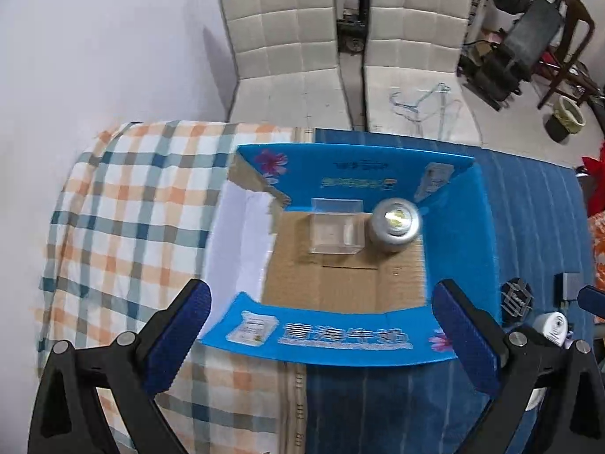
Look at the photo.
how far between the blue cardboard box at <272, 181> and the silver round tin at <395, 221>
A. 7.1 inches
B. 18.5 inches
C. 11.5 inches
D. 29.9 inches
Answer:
A
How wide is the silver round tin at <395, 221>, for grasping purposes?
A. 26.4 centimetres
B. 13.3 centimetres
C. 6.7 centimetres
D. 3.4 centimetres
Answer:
C
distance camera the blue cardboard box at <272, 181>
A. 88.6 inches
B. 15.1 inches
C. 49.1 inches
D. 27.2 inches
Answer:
B
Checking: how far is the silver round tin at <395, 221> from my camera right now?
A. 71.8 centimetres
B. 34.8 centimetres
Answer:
B
